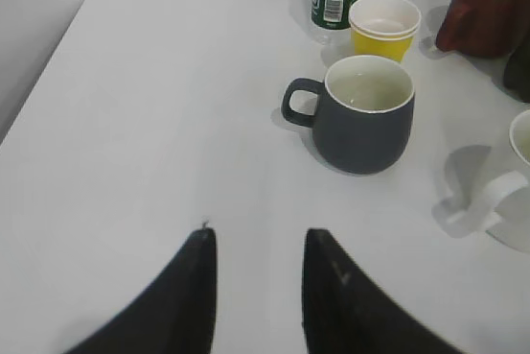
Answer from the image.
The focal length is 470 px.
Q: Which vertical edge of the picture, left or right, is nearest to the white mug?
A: right
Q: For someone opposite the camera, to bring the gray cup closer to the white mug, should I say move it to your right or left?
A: left
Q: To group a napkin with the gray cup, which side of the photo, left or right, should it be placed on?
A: right
